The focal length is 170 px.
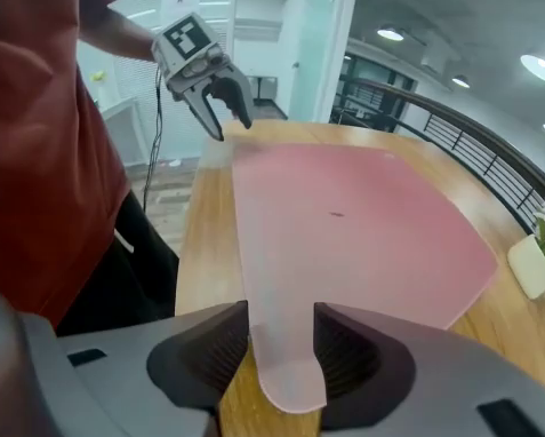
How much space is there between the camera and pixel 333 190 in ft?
0.827

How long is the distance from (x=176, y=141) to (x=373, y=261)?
83.70 inches

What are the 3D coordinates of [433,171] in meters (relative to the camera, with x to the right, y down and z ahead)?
(0.464, -0.138, 0.374)

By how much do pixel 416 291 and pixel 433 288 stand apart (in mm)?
30

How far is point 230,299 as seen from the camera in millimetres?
137

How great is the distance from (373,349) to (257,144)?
362mm

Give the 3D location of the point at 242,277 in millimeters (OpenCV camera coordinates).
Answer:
(-27, 53, 151)

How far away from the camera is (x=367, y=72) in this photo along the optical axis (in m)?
3.857

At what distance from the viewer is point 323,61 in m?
1.367

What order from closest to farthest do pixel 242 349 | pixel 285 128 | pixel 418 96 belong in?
1. pixel 242 349
2. pixel 285 128
3. pixel 418 96

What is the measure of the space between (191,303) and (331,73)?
2160mm

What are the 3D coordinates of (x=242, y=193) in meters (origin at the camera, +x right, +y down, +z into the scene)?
(-0.040, -0.033, 0.229)

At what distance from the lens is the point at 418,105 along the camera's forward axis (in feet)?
2.593

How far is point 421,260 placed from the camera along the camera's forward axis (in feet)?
0.565

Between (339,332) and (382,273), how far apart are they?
12.8 centimetres

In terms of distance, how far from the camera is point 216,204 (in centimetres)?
21.2

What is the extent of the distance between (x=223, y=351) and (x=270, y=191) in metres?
0.195

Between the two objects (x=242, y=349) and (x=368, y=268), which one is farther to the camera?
(x=368, y=268)

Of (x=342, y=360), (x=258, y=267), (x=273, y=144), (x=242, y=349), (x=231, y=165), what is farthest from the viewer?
(x=273, y=144)

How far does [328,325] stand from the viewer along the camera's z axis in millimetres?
76

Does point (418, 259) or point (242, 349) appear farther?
point (418, 259)

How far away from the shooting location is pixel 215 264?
157 millimetres

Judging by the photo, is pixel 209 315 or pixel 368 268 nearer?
pixel 209 315
